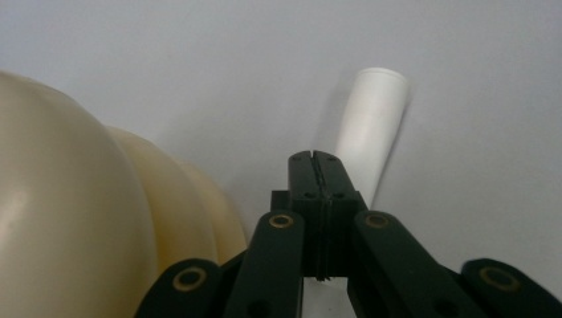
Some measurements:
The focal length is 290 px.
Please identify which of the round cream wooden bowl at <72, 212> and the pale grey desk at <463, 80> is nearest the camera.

The round cream wooden bowl

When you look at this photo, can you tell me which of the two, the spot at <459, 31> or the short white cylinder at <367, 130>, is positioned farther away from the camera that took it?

The spot at <459, 31>

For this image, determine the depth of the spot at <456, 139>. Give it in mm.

About 130 mm

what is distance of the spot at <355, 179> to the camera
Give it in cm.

About 11.1 cm

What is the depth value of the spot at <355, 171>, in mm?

About 113 mm

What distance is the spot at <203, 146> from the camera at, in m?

About 0.151 m

